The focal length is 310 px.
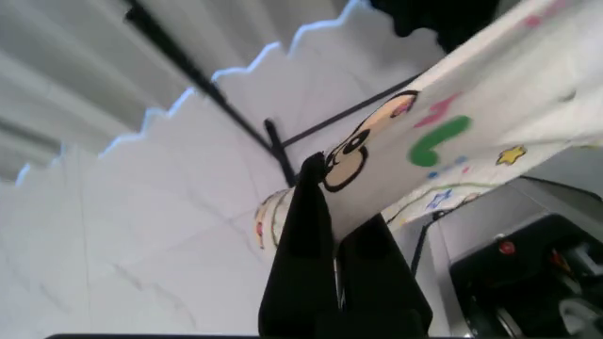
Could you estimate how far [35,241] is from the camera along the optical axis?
1.330m

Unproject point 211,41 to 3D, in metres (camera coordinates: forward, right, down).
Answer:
(1.224, -0.349, -0.516)

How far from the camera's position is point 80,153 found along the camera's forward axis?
140.9cm

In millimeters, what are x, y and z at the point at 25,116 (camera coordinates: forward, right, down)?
(1165, -1045, -209)

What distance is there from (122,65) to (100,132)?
39.0 centimetres

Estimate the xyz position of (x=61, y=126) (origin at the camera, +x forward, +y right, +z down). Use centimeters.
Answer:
(125.8, -98.0, -18.3)

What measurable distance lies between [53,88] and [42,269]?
0.763m

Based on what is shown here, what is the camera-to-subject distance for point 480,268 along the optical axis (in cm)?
69.0

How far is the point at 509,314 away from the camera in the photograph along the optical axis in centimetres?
67.3

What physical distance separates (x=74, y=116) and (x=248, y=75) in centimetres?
72.0

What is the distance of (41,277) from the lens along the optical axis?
1.272 m

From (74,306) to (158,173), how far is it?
23.86 inches

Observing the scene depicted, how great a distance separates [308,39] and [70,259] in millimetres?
1358

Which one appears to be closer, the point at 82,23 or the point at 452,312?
the point at 452,312

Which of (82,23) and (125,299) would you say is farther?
(125,299)

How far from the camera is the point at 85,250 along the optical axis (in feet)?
4.144

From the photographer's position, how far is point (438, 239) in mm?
727

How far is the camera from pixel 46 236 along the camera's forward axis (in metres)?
1.323

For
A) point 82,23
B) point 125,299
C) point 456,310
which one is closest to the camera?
point 456,310

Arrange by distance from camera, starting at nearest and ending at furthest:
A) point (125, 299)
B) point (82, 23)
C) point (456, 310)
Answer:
point (456, 310) → point (82, 23) → point (125, 299)

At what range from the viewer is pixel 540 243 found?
0.672m

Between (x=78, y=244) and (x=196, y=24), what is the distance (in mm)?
1021

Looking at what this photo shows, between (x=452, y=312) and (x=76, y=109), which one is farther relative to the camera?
(x=76, y=109)
